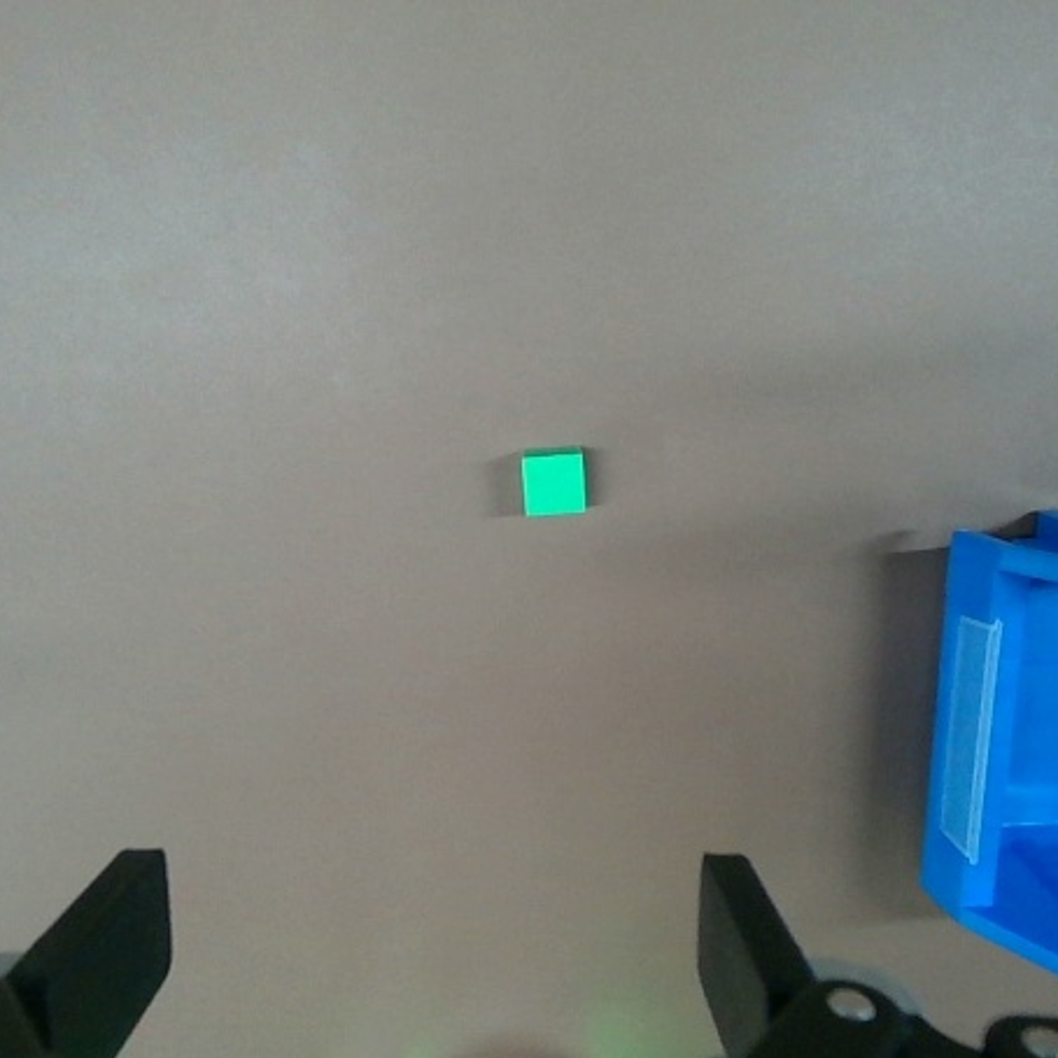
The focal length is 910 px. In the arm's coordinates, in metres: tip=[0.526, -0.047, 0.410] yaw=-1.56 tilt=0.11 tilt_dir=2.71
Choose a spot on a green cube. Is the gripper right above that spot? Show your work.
Green cube: at (553, 476)
Spot straight below the gripper: (511, 544)
Error right in the image ≈ 0.026 m
Error up in the image ≈ 0.044 m
Image right, in the arm's axes = (cos(yaw), sin(yaw)) = (cos(-1.56), sin(-1.56)) = (0.011, -1.000)
Image up, in the arm's axes = (-sin(yaw), cos(yaw)) = (1.000, 0.011)
Move = error right × image right + error up × image up = 0.026 × (0.011, -1.000) + 0.044 × (1.000, 0.011) = (0.044, -0.026) m
New position = tip + move = (0.526, -0.047) + (0.044, -0.026) = (0.570, -0.073) m
Length of the move = √(0.044² + (-0.026)²) = 0.051 m
Lined up (within 0.02 m)? 0.051 ≥ 0.02, so no
